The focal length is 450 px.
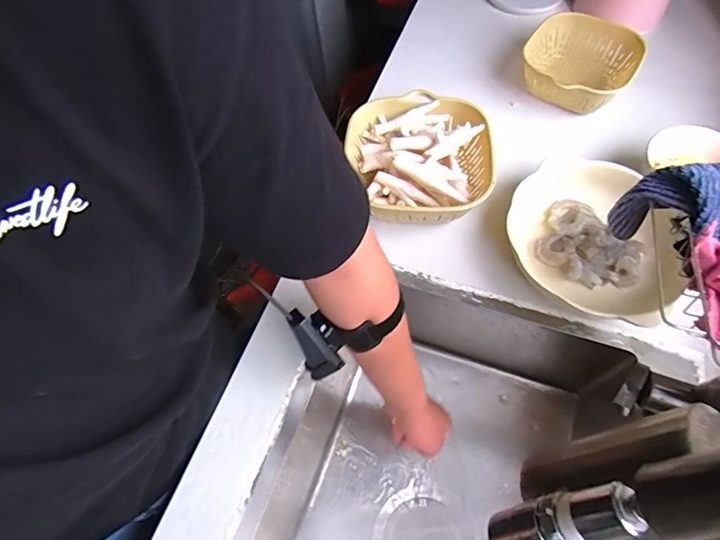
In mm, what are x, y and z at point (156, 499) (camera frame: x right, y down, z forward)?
(-223, 252, 514)

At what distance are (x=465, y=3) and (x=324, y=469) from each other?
2.895 ft

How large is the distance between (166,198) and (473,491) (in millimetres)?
601

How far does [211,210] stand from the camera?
25.9cm

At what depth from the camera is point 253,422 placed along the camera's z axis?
529mm

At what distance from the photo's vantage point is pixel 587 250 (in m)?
0.582

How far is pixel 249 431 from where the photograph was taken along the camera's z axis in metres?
0.524

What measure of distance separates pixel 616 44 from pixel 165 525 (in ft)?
2.990

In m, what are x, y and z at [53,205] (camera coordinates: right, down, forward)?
(-0.121, -0.026, 0.182)

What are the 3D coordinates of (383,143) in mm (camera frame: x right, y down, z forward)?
(36, -188, 660)

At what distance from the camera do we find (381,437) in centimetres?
68.9

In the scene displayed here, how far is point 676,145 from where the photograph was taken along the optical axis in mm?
596

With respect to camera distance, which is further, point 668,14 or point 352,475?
point 668,14

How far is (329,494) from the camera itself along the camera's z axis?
2.130 feet

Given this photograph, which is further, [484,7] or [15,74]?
[484,7]

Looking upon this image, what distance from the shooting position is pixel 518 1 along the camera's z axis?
0.834 meters

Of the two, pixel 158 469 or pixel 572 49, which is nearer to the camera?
pixel 158 469

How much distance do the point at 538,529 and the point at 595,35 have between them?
2.579 feet

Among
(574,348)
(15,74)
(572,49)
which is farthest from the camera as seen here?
(572,49)

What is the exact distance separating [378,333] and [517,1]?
74.8 centimetres

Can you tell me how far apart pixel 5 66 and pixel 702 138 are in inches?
29.21

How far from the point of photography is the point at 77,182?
7.16 inches

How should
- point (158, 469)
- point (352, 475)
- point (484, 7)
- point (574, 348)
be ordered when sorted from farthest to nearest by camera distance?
point (484, 7) > point (352, 475) > point (574, 348) > point (158, 469)
